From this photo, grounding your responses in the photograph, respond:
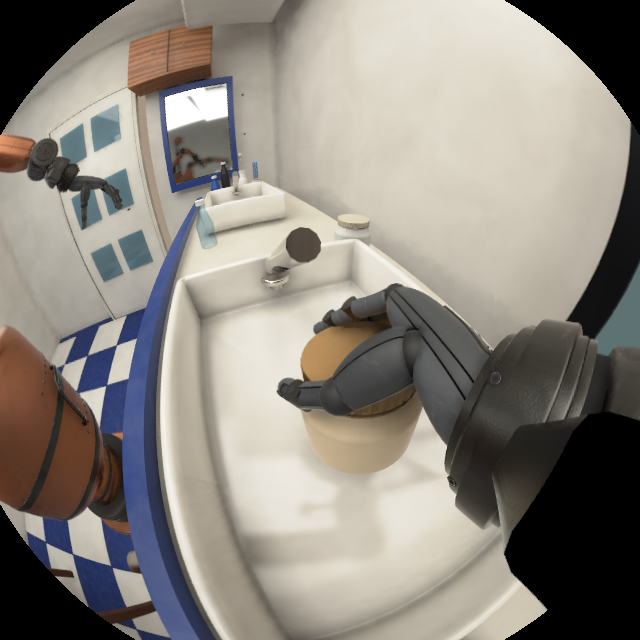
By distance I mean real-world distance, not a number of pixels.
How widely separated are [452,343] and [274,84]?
7.292 ft

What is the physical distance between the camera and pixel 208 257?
1.902 ft

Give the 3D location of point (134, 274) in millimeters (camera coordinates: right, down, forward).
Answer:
(-1744, -428, 1551)

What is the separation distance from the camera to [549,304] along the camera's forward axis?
0.26 metres

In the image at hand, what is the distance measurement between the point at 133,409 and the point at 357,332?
1.014 feet

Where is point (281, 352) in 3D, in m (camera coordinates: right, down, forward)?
(-0.053, 0.045, 0.302)

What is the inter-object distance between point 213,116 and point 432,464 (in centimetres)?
211.5

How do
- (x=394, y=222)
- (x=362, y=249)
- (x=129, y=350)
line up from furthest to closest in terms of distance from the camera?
(x=129, y=350) > (x=394, y=222) > (x=362, y=249)

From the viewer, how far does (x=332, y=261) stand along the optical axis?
1.258 ft

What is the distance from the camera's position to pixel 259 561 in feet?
0.37

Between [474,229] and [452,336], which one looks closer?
[452,336]

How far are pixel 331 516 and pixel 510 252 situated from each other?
522 mm

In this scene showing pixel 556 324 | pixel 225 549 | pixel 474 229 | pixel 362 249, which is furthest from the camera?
pixel 474 229

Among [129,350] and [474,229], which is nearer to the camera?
[474,229]

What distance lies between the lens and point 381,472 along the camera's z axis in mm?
184

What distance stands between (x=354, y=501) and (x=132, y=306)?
99.27 inches

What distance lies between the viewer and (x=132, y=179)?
1.06 meters

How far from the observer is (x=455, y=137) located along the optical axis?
1.034 feet

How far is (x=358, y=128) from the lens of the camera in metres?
0.59

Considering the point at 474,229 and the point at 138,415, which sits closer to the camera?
the point at 138,415

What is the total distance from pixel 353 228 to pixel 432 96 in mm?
440

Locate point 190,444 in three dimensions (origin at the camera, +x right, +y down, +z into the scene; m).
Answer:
(-0.116, 0.112, 0.154)

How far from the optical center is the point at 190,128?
3.373ft
